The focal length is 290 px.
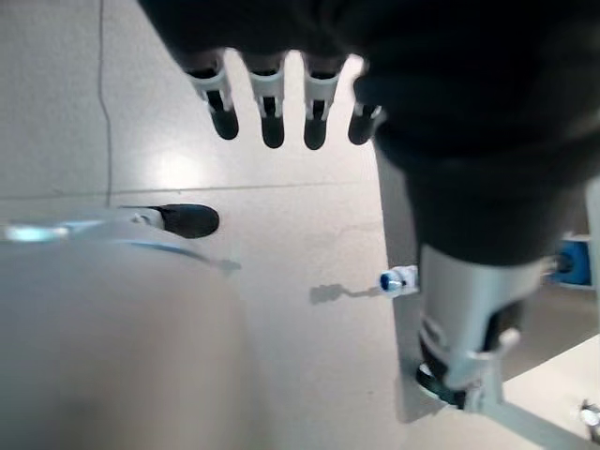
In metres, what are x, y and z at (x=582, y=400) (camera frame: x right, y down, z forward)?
(1.015, 0.594, 1.064)

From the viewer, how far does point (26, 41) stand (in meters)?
0.544

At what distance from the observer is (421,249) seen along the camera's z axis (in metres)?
0.097

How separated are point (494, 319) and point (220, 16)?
122 mm

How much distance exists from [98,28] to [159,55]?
0.378 feet

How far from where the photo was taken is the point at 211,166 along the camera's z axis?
2.118 feet

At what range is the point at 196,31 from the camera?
82 mm

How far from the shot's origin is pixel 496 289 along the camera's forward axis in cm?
9.0

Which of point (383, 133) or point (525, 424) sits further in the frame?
point (525, 424)

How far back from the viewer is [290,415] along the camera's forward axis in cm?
66.5

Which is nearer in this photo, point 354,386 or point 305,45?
point 305,45

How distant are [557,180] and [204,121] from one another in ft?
2.257

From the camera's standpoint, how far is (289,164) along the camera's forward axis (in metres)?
0.711

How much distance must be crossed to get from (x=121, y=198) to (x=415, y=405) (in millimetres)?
874

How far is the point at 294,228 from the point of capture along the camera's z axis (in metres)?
0.701

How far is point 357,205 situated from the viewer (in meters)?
0.772

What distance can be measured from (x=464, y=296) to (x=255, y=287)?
58.5cm

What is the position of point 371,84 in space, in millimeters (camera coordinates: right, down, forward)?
(16, -36, 70)

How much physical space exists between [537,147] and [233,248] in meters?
0.621

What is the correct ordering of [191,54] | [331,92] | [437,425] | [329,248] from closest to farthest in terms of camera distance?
1. [191,54]
2. [331,92]
3. [329,248]
4. [437,425]

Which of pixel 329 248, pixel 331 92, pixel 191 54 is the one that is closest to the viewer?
pixel 191 54

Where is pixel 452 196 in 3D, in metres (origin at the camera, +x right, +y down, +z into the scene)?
(0.037, -0.011, 0.074)

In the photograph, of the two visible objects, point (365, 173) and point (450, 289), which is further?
point (365, 173)
